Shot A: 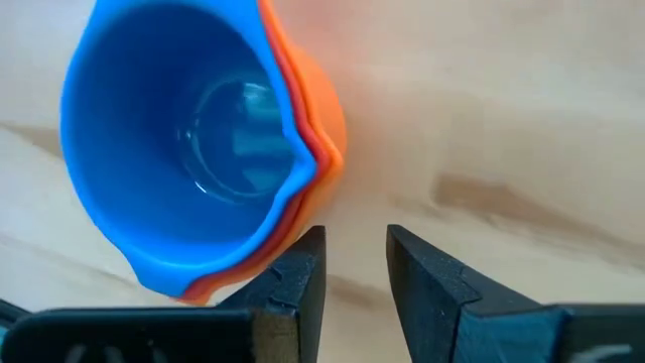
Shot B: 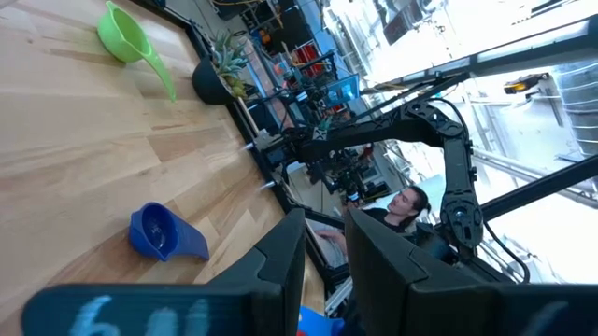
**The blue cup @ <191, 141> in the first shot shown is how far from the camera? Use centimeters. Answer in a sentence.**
The blue cup @ <191, 141> in the first shot shown appears at a camera distance of 15.1 centimetres.

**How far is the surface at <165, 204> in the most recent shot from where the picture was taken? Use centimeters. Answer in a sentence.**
The scene depth at the surface at <165, 204> in the most recent shot is 34.8 centimetres.

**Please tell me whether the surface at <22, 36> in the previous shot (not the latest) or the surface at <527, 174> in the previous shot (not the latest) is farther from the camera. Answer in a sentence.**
Out of the surface at <22, 36> in the previous shot (not the latest) and the surface at <527, 174> in the previous shot (not the latest), the one further from the camera is the surface at <22, 36> in the previous shot (not the latest).

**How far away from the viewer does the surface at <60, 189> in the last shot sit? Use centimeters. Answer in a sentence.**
The picture puts the surface at <60, 189> in the last shot at a depth of 23.6 centimetres.

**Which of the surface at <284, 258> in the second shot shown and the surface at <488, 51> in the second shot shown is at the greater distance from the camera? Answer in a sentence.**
Measured from the camera, the farther of the surface at <284, 258> in the second shot shown and the surface at <488, 51> in the second shot shown is the surface at <488, 51> in the second shot shown.

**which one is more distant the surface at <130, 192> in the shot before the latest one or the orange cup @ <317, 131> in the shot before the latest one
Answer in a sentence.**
Out of the surface at <130, 192> in the shot before the latest one and the orange cup @ <317, 131> in the shot before the latest one, the one further from the camera is the surface at <130, 192> in the shot before the latest one.

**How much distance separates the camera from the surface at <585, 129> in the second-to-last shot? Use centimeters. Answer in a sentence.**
In camera coordinates, the surface at <585, 129> in the second-to-last shot has a depth of 11.3 centimetres.

